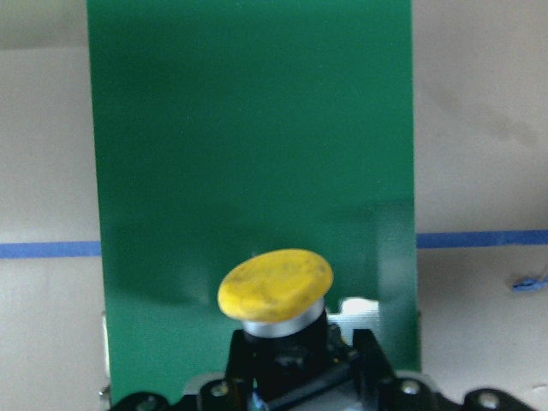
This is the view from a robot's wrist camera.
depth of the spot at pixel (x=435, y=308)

10.3 inches.

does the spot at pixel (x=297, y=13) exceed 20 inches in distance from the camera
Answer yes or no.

No.

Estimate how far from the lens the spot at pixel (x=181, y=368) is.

7.4 inches.

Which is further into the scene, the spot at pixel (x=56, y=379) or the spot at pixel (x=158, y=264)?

The spot at pixel (x=56, y=379).

